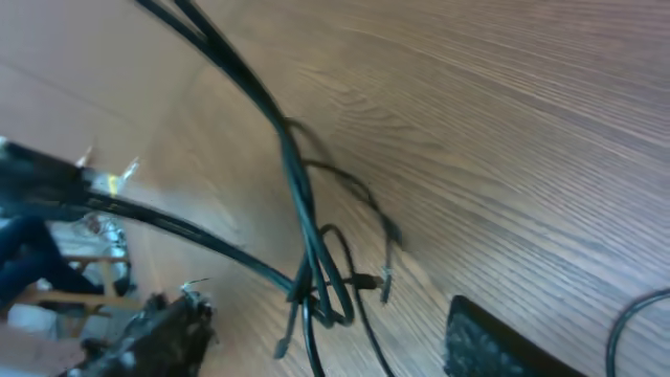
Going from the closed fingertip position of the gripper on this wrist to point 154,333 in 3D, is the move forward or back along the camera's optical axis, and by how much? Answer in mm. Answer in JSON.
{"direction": "back", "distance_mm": 26}

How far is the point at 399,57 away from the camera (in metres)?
0.479

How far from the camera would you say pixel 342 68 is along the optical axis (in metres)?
0.539

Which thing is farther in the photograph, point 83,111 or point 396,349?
point 83,111

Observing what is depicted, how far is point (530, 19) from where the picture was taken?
38.5cm

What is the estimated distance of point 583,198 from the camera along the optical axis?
300 millimetres

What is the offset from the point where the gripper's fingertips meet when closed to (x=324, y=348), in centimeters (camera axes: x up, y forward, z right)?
(-15.3, 29.9, -0.9)

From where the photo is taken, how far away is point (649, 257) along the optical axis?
0.263 meters

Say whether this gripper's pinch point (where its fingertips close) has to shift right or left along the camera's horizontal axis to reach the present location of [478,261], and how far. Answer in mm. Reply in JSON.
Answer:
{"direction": "right", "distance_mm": 144}

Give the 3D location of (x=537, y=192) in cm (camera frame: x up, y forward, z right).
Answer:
(-0.5, 32.2, 19.6)

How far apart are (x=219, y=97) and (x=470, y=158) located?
0.559 metres

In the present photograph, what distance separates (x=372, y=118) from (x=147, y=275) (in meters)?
0.532

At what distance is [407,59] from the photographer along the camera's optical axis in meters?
0.469

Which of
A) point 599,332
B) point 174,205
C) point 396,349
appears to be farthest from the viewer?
point 174,205

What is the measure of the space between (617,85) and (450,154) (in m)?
0.161

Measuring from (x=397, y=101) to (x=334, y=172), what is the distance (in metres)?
0.128

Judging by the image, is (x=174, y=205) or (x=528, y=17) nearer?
(x=528, y=17)

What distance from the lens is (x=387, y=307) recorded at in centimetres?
36.8

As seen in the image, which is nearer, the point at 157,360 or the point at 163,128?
the point at 157,360

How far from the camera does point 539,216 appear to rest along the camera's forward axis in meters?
0.315

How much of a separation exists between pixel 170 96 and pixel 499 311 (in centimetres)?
83.1

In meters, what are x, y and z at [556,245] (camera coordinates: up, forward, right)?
(-0.052, 0.299, 0.199)

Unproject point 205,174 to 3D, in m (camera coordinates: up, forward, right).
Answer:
(0.024, 0.664, -0.247)

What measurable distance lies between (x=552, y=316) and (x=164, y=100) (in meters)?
0.868

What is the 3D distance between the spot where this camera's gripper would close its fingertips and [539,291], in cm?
27.6

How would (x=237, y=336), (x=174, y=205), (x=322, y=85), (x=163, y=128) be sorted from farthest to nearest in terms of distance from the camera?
(x=163, y=128) > (x=174, y=205) > (x=322, y=85) > (x=237, y=336)

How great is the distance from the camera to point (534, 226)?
0.314 m
